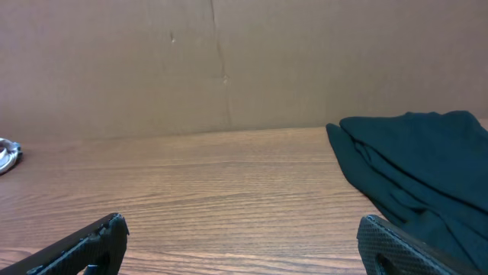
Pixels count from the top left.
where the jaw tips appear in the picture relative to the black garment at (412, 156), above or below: below
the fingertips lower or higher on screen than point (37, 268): higher
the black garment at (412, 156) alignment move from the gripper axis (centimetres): right: 28.8, then down: 13.2
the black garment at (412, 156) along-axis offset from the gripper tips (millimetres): 296
